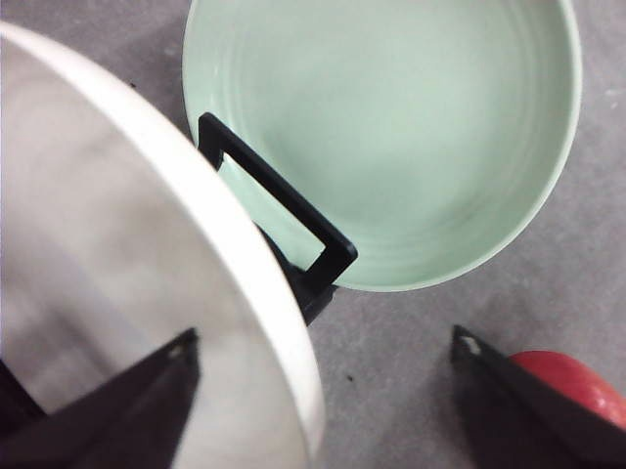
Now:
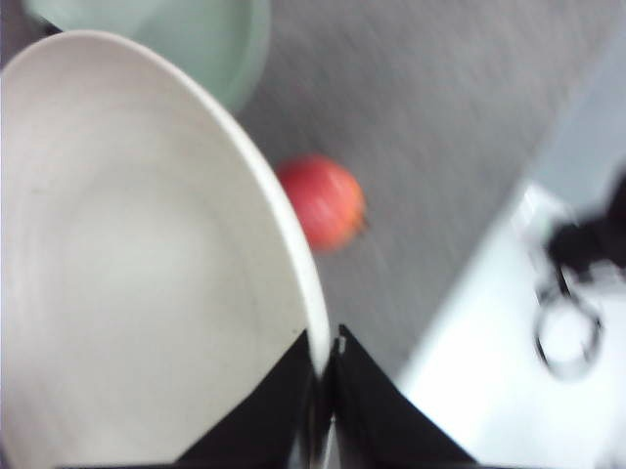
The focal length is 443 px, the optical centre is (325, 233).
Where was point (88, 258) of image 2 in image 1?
out of view
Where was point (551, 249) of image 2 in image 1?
out of view
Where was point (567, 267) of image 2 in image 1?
out of view
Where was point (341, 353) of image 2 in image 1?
on the gripper
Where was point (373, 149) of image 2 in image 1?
[599, 321]
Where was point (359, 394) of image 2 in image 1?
on the gripper
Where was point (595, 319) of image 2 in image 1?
out of view
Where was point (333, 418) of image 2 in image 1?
on the gripper
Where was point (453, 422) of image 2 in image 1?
out of view
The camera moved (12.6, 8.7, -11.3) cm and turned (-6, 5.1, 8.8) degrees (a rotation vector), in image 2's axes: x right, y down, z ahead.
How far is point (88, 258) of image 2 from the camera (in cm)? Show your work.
In image 1: out of view, so can't triangulate
Depth ≈ 18.2 cm
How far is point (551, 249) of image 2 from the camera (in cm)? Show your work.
In image 1: out of view, so can't triangulate
Depth ≈ 47.3 cm
